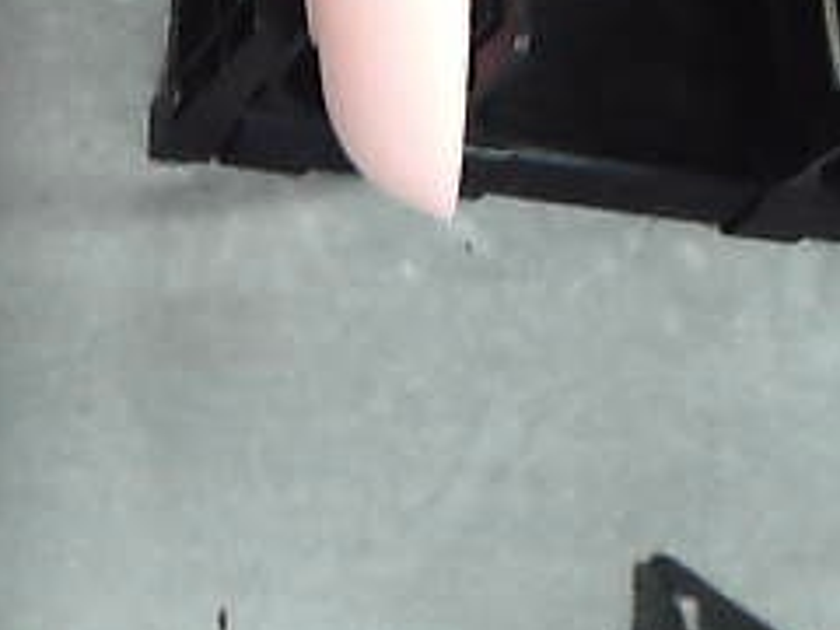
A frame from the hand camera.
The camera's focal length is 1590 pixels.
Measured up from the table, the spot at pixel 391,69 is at 12.7 cm.
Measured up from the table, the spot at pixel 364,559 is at 0.0 cm.
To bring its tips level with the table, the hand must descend 24.7 cm.
